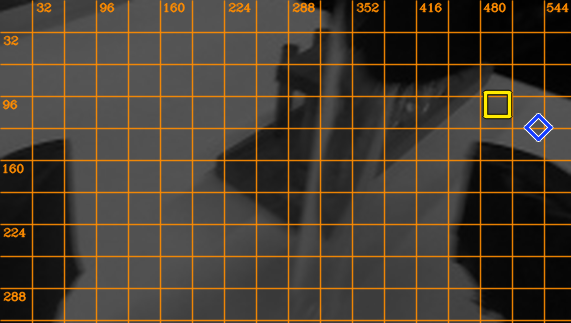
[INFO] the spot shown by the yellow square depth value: 17 inches
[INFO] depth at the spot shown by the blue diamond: 16 inches
